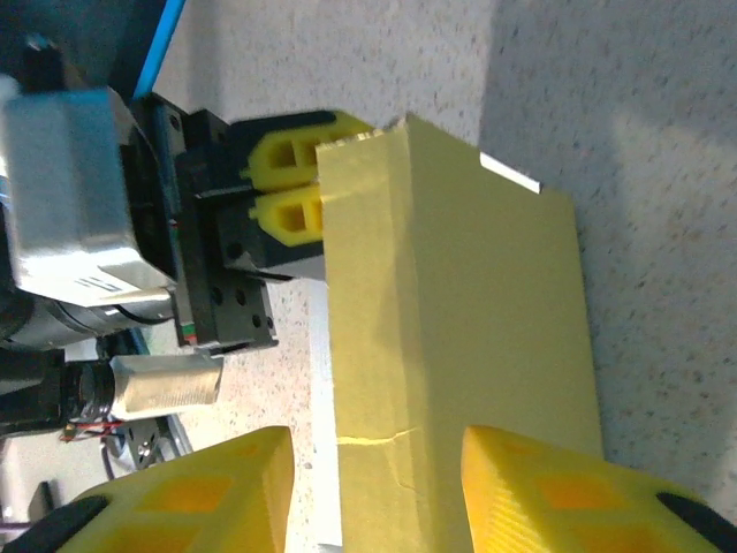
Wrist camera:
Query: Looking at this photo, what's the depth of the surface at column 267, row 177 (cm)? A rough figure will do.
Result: 16 centimetres
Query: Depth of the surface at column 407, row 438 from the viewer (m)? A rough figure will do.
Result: 0.12 metres
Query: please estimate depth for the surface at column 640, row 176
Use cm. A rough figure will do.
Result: 21 centimetres
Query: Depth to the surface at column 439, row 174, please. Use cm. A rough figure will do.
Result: 14 centimetres
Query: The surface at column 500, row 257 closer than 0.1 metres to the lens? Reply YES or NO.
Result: NO
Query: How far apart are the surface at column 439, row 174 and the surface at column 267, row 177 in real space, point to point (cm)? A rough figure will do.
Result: 6 centimetres
